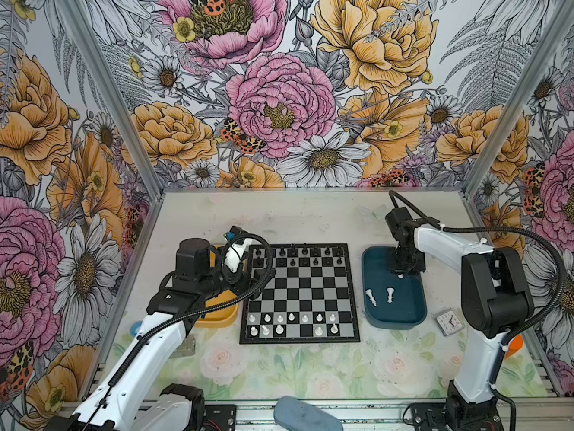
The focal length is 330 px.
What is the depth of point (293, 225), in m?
1.14
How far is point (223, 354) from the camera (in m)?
0.85
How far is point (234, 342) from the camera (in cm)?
87.9
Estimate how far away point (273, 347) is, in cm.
86.7
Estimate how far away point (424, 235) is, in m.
0.70
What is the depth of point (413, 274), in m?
0.90
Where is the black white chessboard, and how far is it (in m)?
(308, 298), 0.937 m
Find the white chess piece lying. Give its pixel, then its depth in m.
(368, 290), 0.953 m
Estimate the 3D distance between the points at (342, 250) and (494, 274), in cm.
50.9
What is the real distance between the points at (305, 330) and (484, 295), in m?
0.48
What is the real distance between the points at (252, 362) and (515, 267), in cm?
63.6
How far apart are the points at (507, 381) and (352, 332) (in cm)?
39.8
